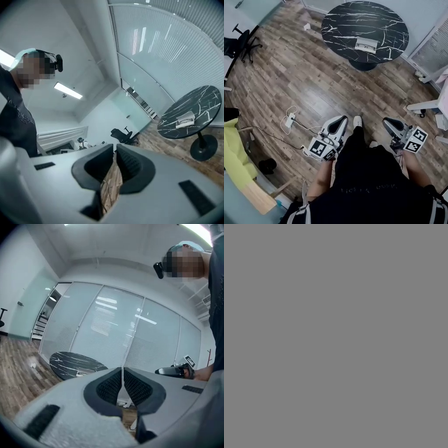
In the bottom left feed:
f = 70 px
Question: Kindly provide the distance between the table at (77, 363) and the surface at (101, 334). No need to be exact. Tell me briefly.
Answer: Straight line: 0.68m.

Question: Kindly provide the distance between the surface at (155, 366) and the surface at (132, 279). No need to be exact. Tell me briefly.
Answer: Straight line: 2.25m.

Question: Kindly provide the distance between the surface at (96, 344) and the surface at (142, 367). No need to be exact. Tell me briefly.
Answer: Straight line: 0.98m.

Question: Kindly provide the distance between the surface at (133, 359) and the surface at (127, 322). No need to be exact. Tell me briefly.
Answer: Straight line: 0.72m.

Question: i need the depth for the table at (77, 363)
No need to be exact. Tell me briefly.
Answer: 0.77m.

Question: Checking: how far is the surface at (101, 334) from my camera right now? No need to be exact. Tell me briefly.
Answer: About 1.29m.

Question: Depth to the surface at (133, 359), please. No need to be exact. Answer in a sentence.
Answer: It's roughly 1.13m from the lens.

